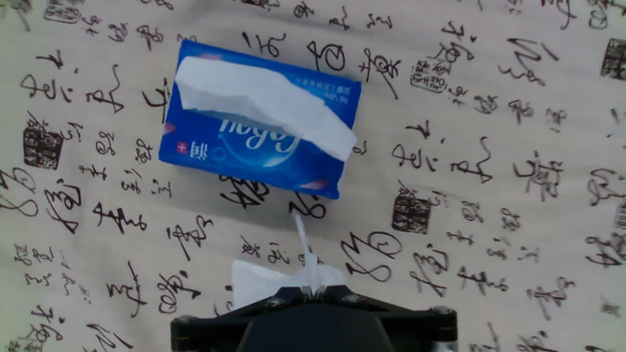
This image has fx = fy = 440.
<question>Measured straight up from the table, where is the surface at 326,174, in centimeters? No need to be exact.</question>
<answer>4</answer>
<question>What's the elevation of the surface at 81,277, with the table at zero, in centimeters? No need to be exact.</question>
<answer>0</answer>
